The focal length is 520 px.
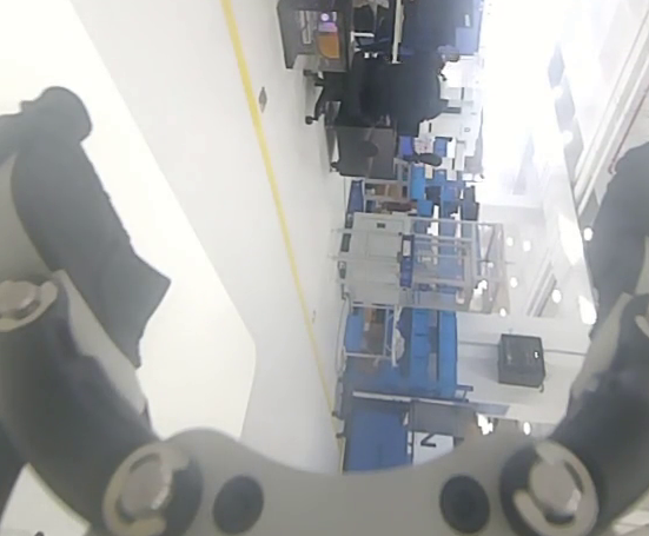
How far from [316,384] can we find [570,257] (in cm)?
320.4

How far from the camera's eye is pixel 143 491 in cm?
7.3

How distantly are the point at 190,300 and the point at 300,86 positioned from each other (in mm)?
3307

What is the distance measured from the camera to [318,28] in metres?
3.115

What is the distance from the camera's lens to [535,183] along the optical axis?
662.2 centimetres

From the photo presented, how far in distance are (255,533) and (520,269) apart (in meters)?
7.035

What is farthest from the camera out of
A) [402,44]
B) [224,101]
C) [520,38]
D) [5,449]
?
[520,38]

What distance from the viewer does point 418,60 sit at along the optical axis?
3645 millimetres

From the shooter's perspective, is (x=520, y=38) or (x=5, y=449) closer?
(x=5, y=449)

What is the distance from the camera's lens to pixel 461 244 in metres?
5.782

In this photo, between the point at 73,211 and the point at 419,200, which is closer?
the point at 73,211

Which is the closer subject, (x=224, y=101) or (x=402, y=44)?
(x=224, y=101)

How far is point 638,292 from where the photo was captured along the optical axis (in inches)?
3.49

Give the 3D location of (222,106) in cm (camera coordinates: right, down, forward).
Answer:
(-46.6, -75.3, 233.4)

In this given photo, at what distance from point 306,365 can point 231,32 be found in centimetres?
322.8

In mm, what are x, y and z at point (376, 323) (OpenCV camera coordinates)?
(595, 503, 6035)

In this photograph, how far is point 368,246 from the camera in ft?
18.693

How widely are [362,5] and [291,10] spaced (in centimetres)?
55.9

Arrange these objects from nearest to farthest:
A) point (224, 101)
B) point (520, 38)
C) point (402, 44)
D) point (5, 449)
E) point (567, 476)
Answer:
point (567, 476) < point (5, 449) < point (224, 101) < point (402, 44) < point (520, 38)

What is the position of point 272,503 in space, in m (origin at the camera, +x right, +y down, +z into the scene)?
(-0.006, 0.026, 0.074)

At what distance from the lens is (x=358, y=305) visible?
236.79 inches

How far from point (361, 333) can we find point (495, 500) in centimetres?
602.1

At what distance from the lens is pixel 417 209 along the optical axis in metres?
5.933
